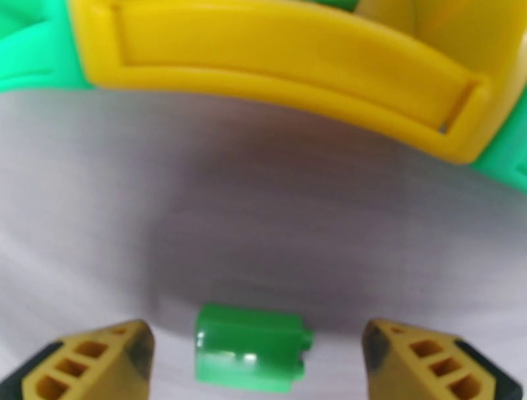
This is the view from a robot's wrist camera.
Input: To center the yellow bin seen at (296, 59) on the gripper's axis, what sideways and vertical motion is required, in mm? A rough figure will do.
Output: right: 6 mm, up: 87 mm
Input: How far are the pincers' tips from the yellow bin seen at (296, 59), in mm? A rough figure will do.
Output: 88 mm
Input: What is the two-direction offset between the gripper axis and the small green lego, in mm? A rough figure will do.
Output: left: 6 mm, down: 4 mm
